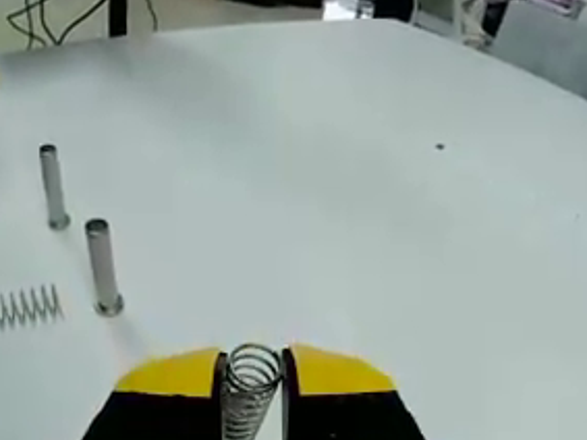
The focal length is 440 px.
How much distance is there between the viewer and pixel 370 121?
18.91 inches

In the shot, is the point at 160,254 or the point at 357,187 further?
the point at 357,187

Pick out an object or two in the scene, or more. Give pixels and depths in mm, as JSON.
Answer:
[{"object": "held spring", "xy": [254, 382], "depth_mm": 118}]

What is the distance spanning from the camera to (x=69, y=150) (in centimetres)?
33.8

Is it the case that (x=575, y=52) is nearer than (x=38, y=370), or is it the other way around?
(x=38, y=370)

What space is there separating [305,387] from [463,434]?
0.151 metres

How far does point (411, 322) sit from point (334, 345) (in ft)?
0.169

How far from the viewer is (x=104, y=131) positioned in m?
0.375

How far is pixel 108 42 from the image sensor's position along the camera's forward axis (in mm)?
593

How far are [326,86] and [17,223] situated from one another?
1.363 feet

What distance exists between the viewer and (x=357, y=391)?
0.288ft

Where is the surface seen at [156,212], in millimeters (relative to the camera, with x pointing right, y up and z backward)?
(-94, 4, -295)

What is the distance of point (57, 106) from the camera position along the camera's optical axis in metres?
0.399

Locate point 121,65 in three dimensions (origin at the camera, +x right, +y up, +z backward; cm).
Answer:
(-22.5, 20.1, -52.2)

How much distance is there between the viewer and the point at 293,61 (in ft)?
2.051

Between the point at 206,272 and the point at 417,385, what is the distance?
0.451 feet

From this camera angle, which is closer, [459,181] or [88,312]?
[88,312]

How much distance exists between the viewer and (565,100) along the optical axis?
75.5 centimetres
